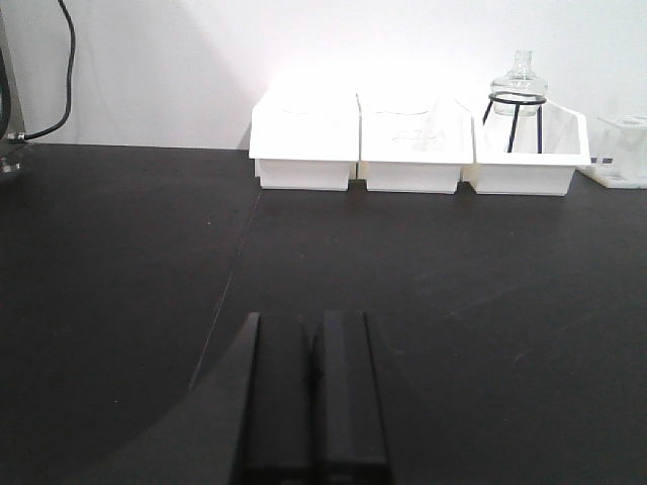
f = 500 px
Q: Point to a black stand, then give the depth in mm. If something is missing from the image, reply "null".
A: (514, 126), 710 mm
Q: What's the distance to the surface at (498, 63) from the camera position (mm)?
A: 841
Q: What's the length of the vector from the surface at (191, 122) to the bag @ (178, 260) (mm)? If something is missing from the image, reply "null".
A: null
